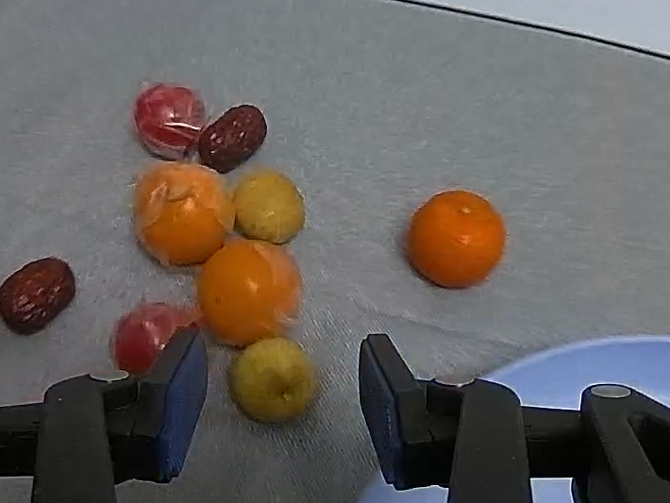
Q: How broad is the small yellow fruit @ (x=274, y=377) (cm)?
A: 2.8 centimetres
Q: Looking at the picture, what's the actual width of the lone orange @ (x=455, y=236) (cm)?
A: 3.8 centimetres
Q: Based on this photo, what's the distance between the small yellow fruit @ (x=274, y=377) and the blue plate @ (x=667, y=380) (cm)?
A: 13.0 centimetres
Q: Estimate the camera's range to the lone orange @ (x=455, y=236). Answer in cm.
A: 25.1 centimetres
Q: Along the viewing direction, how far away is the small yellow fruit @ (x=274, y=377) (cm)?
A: 21.4 centimetres
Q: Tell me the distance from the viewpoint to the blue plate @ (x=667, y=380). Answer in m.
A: 0.204 metres
